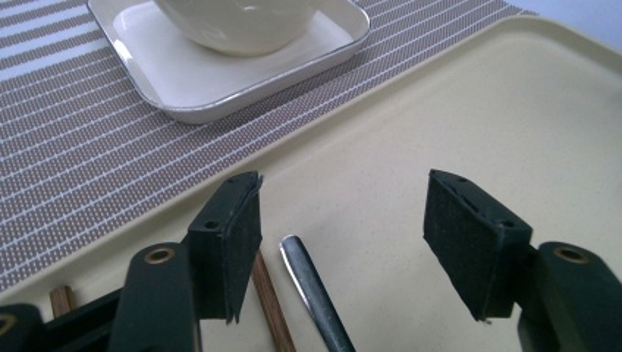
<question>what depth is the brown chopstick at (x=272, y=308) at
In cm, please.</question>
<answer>12.2 centimeters.</answer>
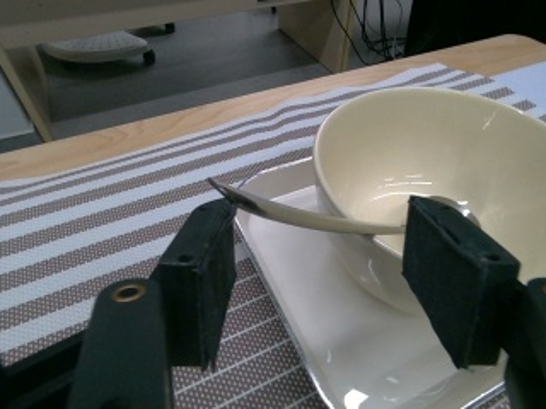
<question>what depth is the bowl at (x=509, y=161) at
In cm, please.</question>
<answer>18.5 centimeters.</answer>
